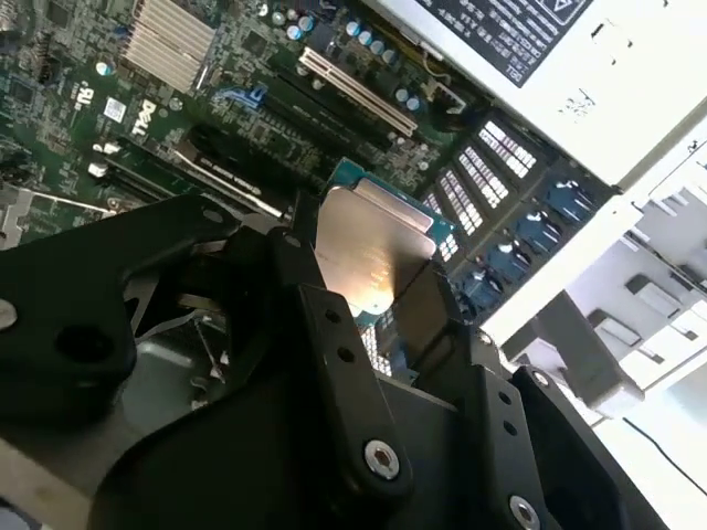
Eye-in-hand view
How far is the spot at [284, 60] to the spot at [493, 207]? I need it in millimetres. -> Somewhere around 161 millimetres.
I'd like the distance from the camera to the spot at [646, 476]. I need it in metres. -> It's 0.571 metres away.
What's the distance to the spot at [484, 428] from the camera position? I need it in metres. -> About 0.080 metres.
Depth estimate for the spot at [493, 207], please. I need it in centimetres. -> Somewhere near 23.4 centimetres.
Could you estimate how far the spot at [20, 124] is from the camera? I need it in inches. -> Maybe 11.6 inches.
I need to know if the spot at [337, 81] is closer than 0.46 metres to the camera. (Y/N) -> Y
